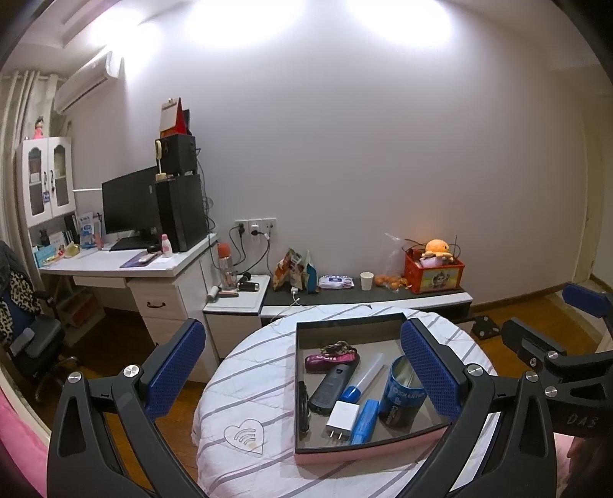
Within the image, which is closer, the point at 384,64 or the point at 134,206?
the point at 384,64

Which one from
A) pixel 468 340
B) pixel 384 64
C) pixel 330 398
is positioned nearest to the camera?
pixel 330 398

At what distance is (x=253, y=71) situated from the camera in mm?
1060

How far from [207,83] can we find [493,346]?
8.260ft

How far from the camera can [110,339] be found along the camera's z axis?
138.3 cm

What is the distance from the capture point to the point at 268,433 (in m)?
0.282

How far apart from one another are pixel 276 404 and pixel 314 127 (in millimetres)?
1253

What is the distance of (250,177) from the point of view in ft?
4.191

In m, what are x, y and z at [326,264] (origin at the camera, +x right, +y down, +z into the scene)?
(0.157, 0.078, 1.414)

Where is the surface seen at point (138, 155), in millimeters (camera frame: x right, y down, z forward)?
(-1111, -651, 1236)

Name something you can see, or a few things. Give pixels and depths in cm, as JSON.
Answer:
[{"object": "dark monitor", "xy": [128, 207], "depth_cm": 118.4}]

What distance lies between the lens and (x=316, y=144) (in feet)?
3.923

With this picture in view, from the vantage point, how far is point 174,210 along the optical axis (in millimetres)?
1016

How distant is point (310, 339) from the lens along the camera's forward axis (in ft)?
1.565

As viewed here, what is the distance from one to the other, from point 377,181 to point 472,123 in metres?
0.828

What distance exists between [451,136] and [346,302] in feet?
3.925

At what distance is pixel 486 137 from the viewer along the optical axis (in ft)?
3.541

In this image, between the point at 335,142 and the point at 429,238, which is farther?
the point at 429,238
